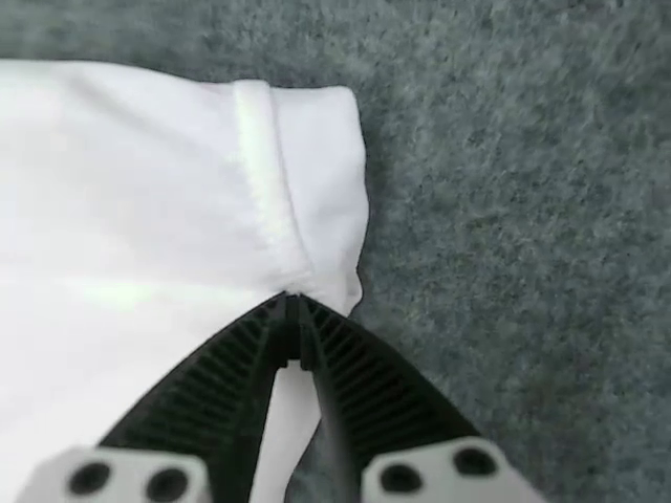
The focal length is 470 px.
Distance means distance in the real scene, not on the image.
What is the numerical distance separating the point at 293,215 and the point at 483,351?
0.068 meters

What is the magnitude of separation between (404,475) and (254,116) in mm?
84

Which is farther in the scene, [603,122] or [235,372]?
[603,122]

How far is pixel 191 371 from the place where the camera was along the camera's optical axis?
98mm

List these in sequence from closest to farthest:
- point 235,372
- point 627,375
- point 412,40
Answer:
1. point 235,372
2. point 412,40
3. point 627,375

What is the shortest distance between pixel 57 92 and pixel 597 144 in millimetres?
136

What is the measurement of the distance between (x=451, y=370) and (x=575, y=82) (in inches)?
3.34

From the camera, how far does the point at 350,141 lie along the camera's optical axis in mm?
118

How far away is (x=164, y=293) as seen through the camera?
0.406 feet

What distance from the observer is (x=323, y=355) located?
105 mm

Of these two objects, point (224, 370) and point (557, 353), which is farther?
point (557, 353)

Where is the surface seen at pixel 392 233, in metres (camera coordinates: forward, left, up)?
(0.129, -0.017, 0.003)

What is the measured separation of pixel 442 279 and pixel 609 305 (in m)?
0.050

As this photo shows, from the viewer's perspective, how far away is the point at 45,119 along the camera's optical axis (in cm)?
11.2

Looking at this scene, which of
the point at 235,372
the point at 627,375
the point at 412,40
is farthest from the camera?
the point at 627,375

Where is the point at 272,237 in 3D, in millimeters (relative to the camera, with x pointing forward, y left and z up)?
(121, 15, 2)

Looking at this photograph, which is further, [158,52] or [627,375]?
[627,375]

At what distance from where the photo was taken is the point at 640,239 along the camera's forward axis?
134 mm

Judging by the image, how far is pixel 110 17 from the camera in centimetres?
11.4

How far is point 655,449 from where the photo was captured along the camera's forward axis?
14.8cm

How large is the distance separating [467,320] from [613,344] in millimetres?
45

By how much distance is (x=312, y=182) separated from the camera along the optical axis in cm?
11.9

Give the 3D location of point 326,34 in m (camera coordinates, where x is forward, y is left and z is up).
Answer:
(0.118, 0.001, 0.052)
